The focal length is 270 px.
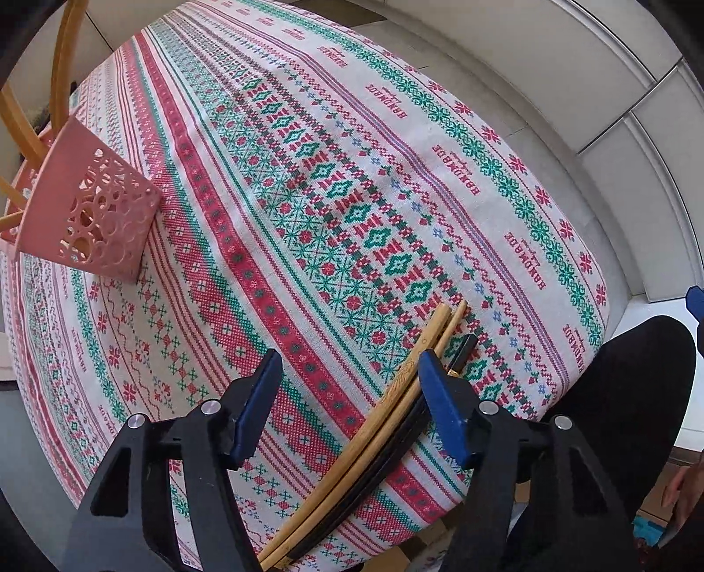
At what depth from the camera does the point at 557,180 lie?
20.31 inches

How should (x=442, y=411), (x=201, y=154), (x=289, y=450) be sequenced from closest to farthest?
(x=442, y=411) → (x=289, y=450) → (x=201, y=154)

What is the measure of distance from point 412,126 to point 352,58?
90 millimetres

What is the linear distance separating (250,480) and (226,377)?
0.067 m

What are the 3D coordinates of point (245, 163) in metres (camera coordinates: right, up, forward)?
(-0.068, 0.078, 0.149)

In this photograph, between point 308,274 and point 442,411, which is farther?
point 308,274

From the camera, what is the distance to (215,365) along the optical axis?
133 mm

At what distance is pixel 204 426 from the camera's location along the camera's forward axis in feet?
0.203

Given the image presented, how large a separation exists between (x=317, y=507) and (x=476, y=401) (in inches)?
4.34

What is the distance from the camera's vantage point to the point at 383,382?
0.133 meters

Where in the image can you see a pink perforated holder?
(95, 211)

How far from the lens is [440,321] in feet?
0.433

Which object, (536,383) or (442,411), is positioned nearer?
(442,411)

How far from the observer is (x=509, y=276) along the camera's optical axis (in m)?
0.140

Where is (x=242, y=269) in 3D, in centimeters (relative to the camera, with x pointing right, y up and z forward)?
(-6.1, 1.0, 14.0)

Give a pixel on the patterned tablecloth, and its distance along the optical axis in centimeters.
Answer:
[335,185], 14.6 centimeters

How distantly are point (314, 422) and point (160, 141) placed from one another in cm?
23.5

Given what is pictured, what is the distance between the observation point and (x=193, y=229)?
14.3cm

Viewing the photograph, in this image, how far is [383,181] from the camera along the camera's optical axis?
0.147 m
